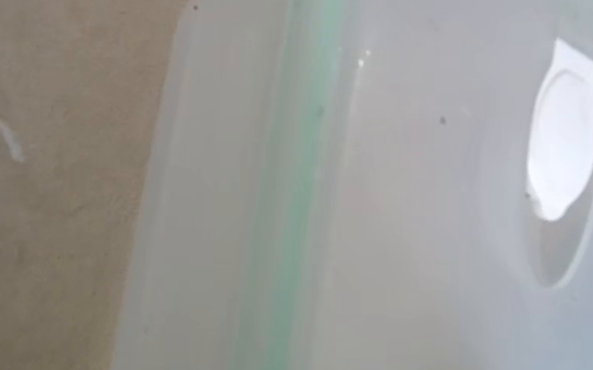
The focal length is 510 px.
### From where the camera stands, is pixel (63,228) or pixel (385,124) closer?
pixel (385,124)

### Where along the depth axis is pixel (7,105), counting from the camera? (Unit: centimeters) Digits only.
10.1

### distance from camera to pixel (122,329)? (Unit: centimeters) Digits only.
11.4

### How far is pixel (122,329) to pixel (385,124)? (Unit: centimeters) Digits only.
7.1

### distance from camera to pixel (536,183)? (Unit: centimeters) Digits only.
10.8

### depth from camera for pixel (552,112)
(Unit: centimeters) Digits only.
11.0

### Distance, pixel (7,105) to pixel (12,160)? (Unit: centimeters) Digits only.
1.0

